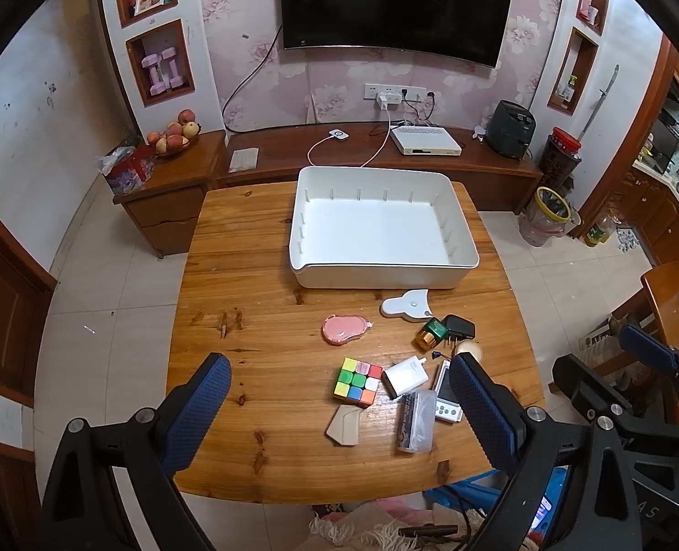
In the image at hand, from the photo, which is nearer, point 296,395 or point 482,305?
point 296,395

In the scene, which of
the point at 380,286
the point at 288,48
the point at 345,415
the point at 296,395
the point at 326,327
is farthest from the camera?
the point at 288,48

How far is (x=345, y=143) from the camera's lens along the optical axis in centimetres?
122.5

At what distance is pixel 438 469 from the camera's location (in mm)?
324

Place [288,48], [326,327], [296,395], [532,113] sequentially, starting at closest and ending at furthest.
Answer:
1. [296,395]
2. [326,327]
3. [288,48]
4. [532,113]

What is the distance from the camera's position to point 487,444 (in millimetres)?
72

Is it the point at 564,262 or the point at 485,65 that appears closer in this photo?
the point at 485,65

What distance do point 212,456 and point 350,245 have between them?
0.440m

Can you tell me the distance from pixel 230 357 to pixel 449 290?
15.65 inches

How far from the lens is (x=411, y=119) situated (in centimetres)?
135.9

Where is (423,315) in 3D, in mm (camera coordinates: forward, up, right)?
(440, -65, 136)

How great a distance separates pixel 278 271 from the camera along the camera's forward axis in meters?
0.498

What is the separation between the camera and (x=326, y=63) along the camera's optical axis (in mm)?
1040

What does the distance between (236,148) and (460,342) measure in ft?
4.226

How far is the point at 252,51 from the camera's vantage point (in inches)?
36.37

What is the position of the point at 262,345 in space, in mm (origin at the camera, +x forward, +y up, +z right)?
(424, -111, -122)

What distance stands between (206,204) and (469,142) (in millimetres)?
1394

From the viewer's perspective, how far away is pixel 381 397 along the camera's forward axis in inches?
15.22

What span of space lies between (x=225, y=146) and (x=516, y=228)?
1.716 meters

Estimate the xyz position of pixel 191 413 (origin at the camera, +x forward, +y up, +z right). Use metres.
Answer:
(0.076, -0.046, -0.049)

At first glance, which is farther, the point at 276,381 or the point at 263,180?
the point at 263,180

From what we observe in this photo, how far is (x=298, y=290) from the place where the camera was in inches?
18.92

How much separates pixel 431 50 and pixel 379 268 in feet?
4.027
